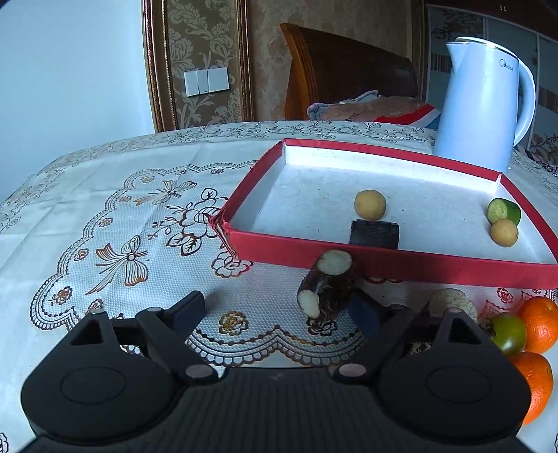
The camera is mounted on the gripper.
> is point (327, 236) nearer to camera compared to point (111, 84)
Yes
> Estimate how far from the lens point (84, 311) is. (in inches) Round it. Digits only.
6
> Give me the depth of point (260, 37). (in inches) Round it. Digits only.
35
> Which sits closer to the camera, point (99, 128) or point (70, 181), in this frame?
point (70, 181)
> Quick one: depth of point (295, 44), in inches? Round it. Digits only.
37
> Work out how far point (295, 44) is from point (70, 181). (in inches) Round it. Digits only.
41
